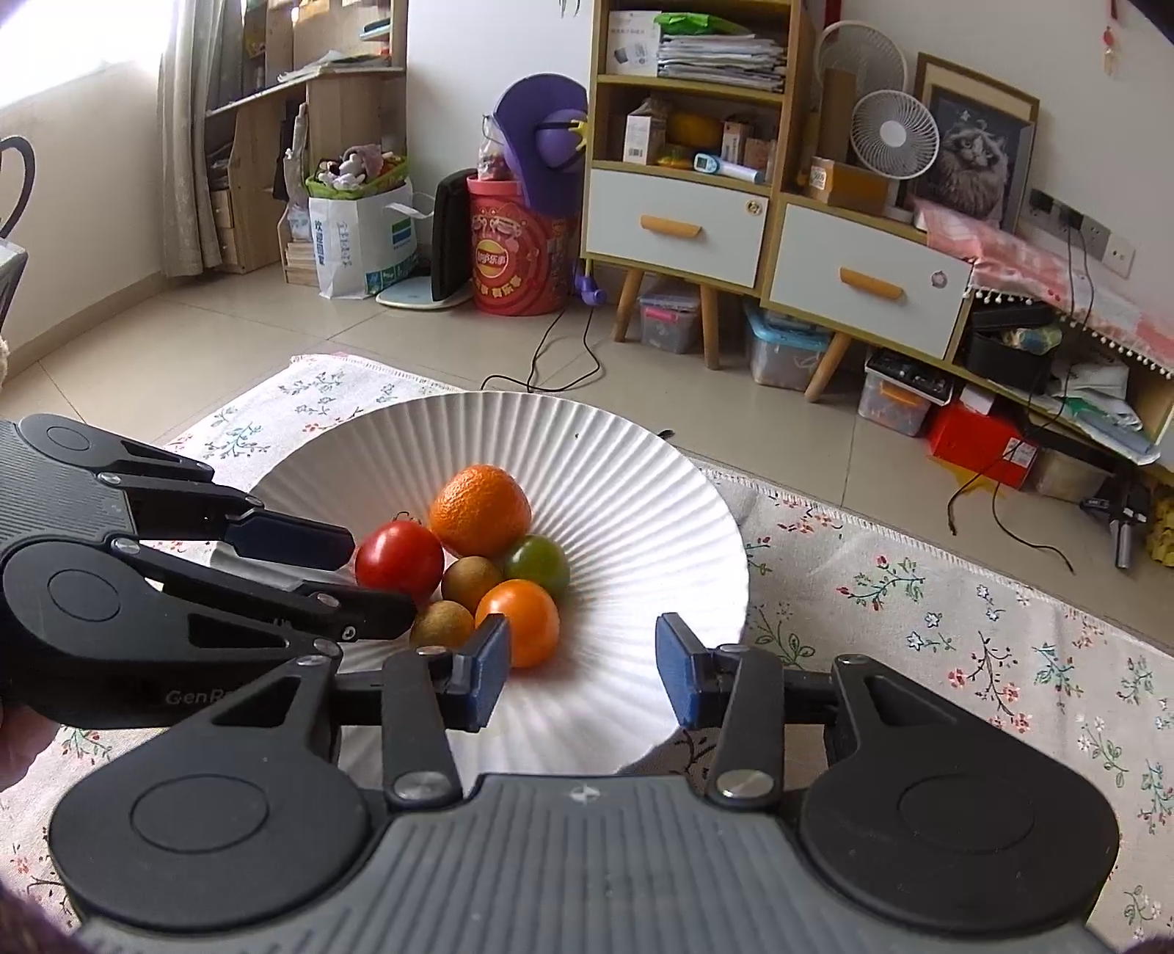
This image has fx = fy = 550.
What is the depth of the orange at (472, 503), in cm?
21.6
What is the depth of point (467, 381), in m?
1.01
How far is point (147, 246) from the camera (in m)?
1.45
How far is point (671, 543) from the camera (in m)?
0.21
